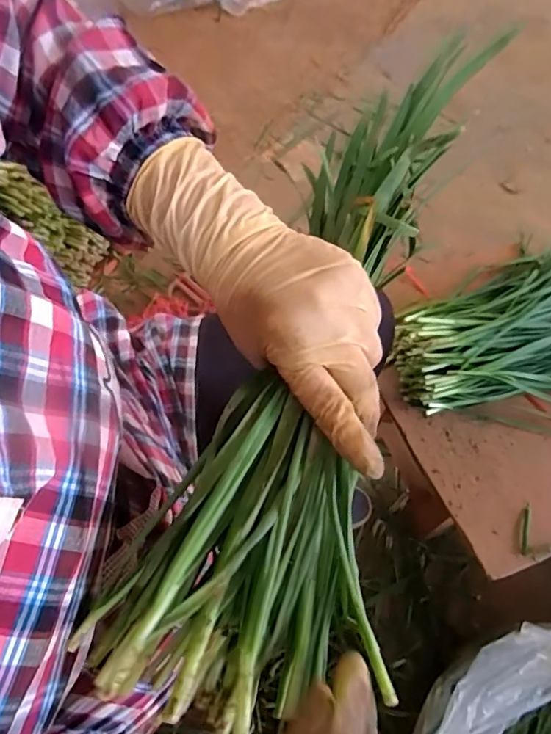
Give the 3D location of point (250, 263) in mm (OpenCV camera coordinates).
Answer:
(-14, -54, 294)

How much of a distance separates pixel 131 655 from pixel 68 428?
102 millimetres

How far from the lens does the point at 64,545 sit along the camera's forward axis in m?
0.216

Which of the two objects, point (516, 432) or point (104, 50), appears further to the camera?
point (516, 432)

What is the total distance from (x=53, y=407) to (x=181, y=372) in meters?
0.267

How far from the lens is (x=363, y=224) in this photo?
1.065ft

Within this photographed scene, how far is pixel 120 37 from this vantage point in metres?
0.316

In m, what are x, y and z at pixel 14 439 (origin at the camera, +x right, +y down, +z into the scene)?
(-0.100, 0.028, 0.195)

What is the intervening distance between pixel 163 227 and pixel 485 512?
0.495 meters

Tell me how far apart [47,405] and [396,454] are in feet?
2.278

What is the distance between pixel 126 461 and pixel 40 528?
12.3 centimetres

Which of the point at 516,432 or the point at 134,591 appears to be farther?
the point at 516,432

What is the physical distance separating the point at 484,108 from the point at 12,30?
4.713 ft

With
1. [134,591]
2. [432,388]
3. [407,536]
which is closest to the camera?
[134,591]

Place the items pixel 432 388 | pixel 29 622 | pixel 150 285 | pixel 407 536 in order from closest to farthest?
pixel 29 622 → pixel 432 388 → pixel 407 536 → pixel 150 285

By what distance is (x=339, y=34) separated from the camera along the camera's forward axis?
1.606 meters

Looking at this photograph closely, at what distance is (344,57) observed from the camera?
156.0 centimetres

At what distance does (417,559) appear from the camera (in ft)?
2.622

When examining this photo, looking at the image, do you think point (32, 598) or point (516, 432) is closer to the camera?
point (32, 598)

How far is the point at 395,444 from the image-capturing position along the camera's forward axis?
838mm

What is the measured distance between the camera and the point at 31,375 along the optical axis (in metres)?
0.216

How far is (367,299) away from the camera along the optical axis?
0.290 meters

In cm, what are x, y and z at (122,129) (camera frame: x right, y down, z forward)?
(-8.1, -12.3, 29.4)
